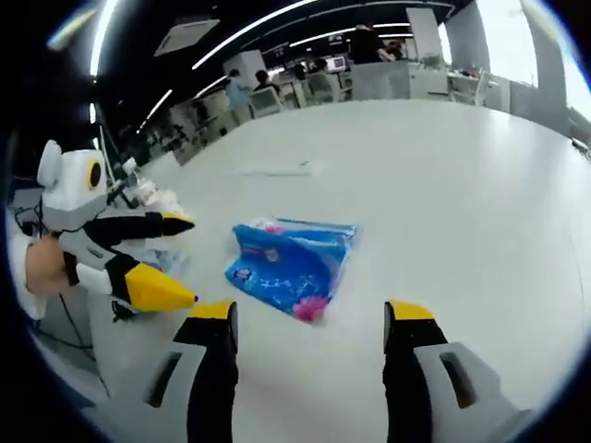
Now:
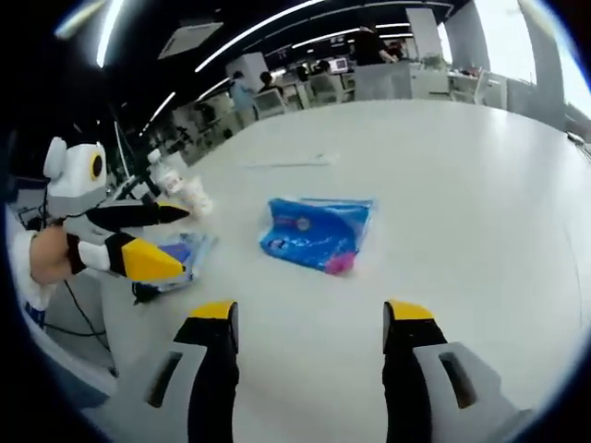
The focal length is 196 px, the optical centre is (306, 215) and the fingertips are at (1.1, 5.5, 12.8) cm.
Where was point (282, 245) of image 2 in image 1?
[248, 277]
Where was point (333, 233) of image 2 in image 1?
[305, 269]
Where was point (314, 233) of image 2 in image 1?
[283, 266]
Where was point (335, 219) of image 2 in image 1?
[307, 253]
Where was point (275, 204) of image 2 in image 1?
[240, 231]
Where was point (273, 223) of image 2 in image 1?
[240, 251]
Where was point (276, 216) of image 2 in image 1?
[242, 244]
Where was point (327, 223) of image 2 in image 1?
[297, 256]
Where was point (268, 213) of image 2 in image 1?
[234, 240]
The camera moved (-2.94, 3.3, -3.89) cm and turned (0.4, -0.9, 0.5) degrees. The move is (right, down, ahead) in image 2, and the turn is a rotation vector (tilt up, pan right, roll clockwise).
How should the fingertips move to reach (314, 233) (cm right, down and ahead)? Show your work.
In image 1: (283, 266)
Lens distortion: small
Without the rotation = (283, 266) rotated by (-0.4, 0.9, -0.5) degrees = (287, 268)
Shift in y = 268 - 233 = 35 px
Pixels from centre = 268 - 215 = 53 px
Depth = (focal length * move down - pixels from centre * move ahead) / shift = (196 * 3.3 - 53 * (-3.89)) / 35 = (646.8 - (-206.17)) / 35 = 852.97 / 35 = 24.4 cm
Right of the camera = (x - centre x) * depth / focal length = (314 - 306) * 24.4 / 196 = 1.0 cm
Down from the camera = (y - centre y) * depth / focal length = (233 - 215) * 24.4 / 196 = 2.2 cm
Offset = (right, down, depth) - fingertips = (1.0, 2.2, 24.4) - (1.1, 5.5, 12.8) = (-0.1, -3.3, 11.6) cm
Between the fingers? no
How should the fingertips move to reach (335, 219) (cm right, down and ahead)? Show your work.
In image 1: (307, 253)
Lens distortion: small
Without the rotation = (307, 253) rotated by (-0.4, 0.9, -0.5) degrees = (310, 254)
Shift in y = 254 - 219 = 35 px
Pixels from centre = 254 - 215 = 39 px
Depth = (focal length * move down - pixels from centre * move ahead) / shift = (196 * 3.3 - 39 * (-3.89)) / 35 = (646.8 - (-151.71)) / 35 = 798.51 / 35 = 22.8 cm
Right of the camera = (x - centre x) * depth / focal length = (335 - 306) * 22.8 / 196 = 3.4 cm
Down from the camera = (y - centre y) * depth / focal length = (219 - 215) * 22.8 / 196 = 0.5 cm
Offset = (right, down, depth) - fingertips = (3.4, 0.5, 22.8) - (1.1, 5.5, 12.8) = (2.3, -5.0, 10.0) cm
Between the fingers? no
